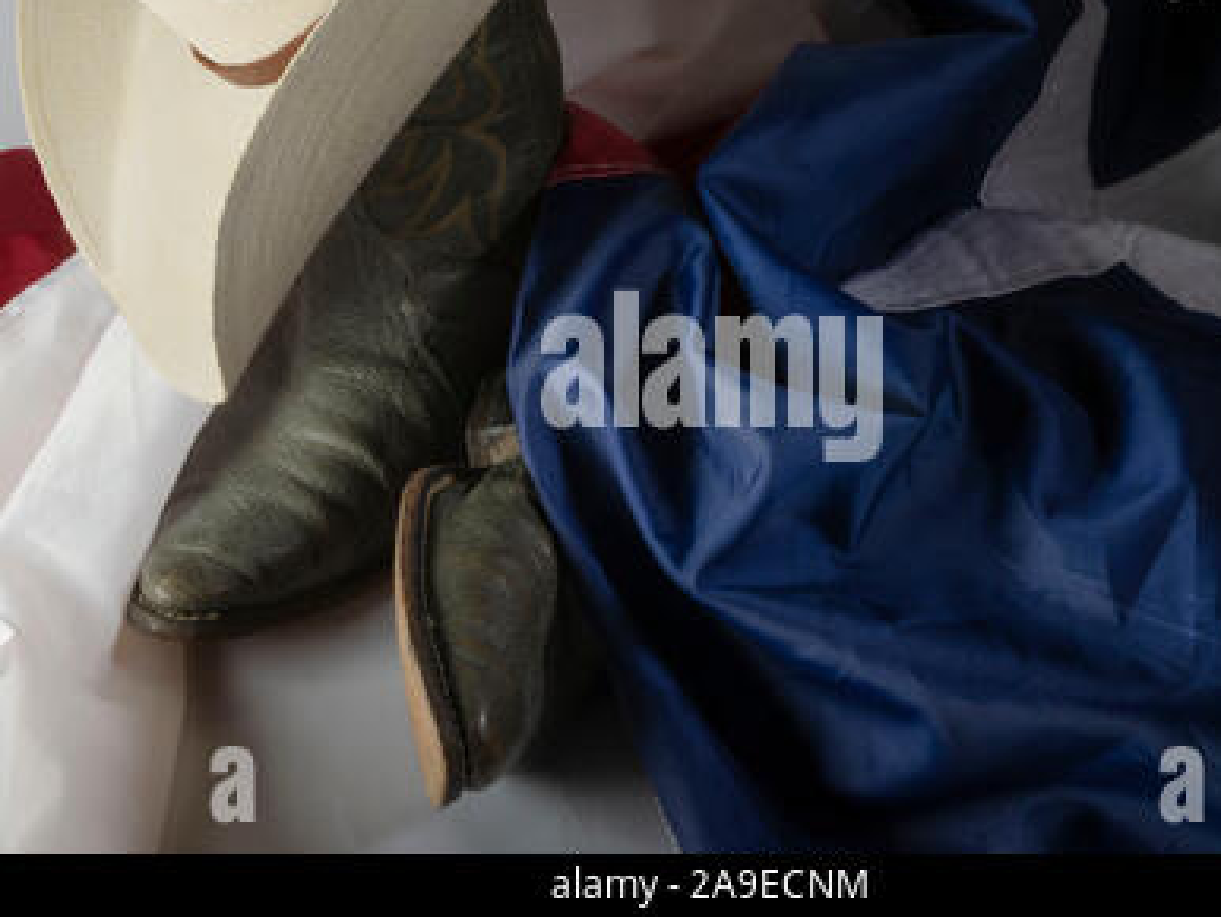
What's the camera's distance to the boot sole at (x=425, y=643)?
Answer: 110.2 centimetres
